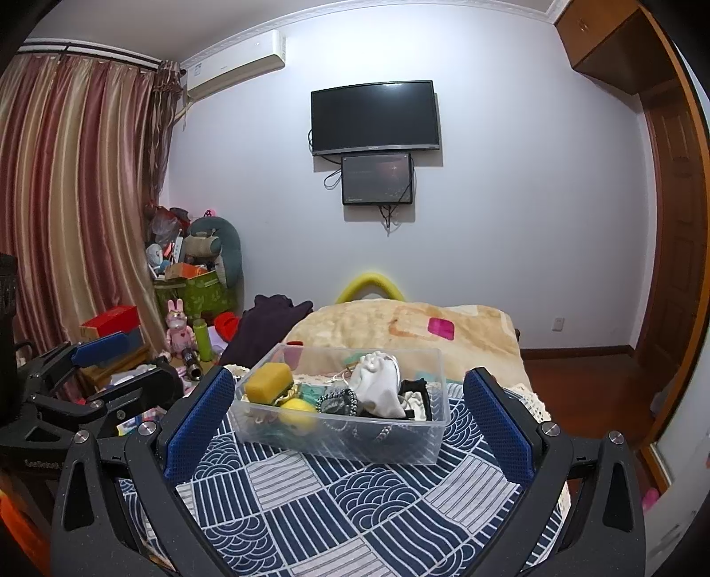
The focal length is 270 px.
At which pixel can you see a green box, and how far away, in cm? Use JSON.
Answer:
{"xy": [195, 292], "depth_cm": 147.6}

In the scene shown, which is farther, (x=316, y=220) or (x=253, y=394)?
(x=316, y=220)

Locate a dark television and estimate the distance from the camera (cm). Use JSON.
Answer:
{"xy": [376, 116], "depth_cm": 128.6}

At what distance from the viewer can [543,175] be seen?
1186 millimetres

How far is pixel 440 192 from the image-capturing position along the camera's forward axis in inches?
54.93

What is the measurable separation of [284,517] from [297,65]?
2085mm

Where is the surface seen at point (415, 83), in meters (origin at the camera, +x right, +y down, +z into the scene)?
(0.379, -1.177, 1.162)

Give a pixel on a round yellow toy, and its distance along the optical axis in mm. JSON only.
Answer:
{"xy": [297, 411], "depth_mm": 268}

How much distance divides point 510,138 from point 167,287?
7.369 ft

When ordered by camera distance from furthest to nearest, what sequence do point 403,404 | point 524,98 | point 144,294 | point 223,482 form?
point 144,294, point 524,98, point 403,404, point 223,482

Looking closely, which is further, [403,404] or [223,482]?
[403,404]

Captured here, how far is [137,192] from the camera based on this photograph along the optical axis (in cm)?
144.1

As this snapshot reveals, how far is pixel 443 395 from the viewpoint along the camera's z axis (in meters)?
0.272

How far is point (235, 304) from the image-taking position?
1894mm

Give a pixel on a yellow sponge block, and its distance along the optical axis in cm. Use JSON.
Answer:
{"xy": [269, 382], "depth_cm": 29.8}

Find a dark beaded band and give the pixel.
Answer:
(340, 402)

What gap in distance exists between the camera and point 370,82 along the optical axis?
1.220 metres

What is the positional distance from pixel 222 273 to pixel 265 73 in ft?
4.748

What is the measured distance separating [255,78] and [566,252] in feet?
7.723

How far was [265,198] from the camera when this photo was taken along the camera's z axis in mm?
1655

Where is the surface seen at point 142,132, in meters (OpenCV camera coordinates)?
(-1.529, -1.213, 1.340)

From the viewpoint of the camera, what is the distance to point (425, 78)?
1.194 meters

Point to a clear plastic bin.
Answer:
[345, 439]
